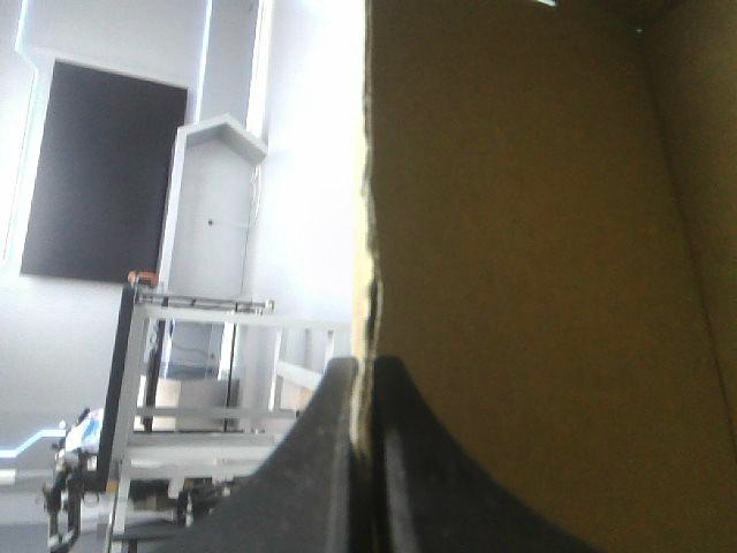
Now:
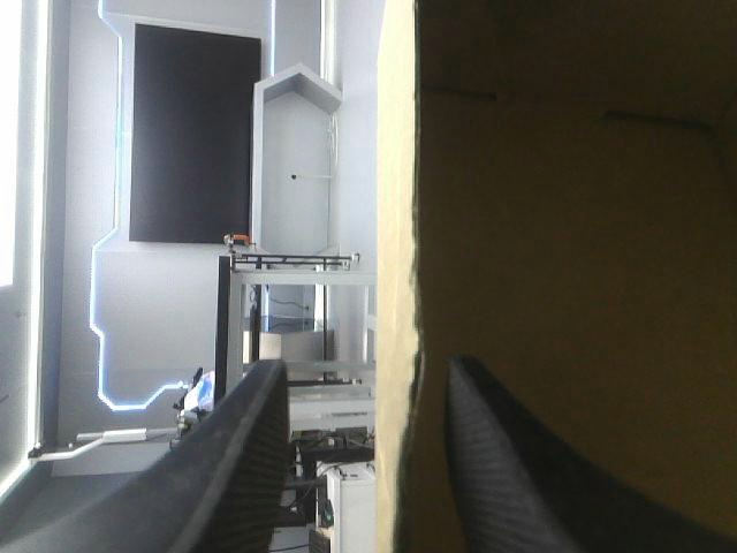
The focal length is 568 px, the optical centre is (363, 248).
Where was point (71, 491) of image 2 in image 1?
out of view
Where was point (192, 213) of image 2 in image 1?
[96, 248]
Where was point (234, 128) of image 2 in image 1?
[152, 164]
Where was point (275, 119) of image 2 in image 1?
[196, 165]
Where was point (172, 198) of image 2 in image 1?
[74, 231]
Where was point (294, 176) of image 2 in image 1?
[210, 222]
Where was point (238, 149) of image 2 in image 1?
[155, 186]
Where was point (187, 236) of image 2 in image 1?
[87, 273]
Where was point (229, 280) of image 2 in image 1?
[131, 313]
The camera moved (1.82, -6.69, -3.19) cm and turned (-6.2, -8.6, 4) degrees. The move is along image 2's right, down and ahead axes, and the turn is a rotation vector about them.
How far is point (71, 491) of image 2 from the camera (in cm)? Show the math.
Same point in image 1: out of view, so can't triangulate
Depth by eye ≈ 393.2 cm
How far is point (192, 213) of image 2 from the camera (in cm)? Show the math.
Same point in image 1: (96, 248)
Lens distortion: small
With the camera's turn undone = (96, 248) rotated by (6.2, 8.6, -4) degrees = (192, 203)
Disparity in y = 203 − 213 = -10 px
Pixels from centre = 203 − 248 = -45 px
Depth = (focal length × move down − pixels from centre × move ahead) ÷ disparity = (568 × (-6.69) − (-45) × (-3.19)) ÷ (-10) = (-3799.92 − 143.55) ÷ (-10) = -3943.47 ÷ (-10) = 394.3 cm
